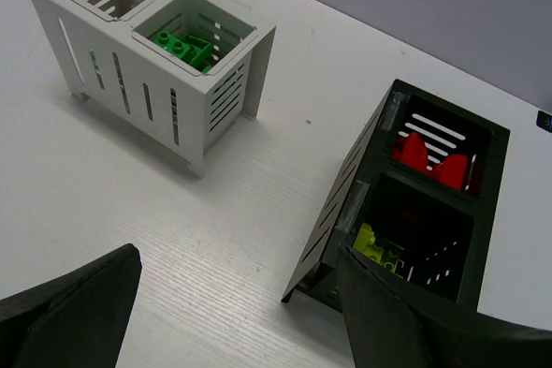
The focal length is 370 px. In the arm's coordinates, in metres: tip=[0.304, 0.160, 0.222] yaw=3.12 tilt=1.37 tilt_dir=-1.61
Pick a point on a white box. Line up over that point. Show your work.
White box: pixel (99, 25)
Where the gripper would land: (217, 336)
Gap right in the picture ≈ -0.115 m
Gap up in the picture ≈ 0.217 m
Picture right, in the arm's axes = (cos(yaw), sin(yaw)) = (cos(3.12), sin(3.12)) = (-1.000, 0.022)
Picture up, in the arm's axes = (-sin(yaw), cos(yaw)) = (-0.022, -1.000)
Move = gap right × picture right + gap up × picture up = -0.115 × (-1.000, 0.022) + 0.217 × (-0.022, -1.000) = (0.110, -0.220) m
New position = tip + move = (0.304, 0.160) + (0.110, -0.220) = (0.414, -0.060) m
Distance to move = √(0.110² + (-0.220)²) = 0.246 m
Lined up to begin with (within 0.02 m)? 0.246 ≥ 0.02, so no
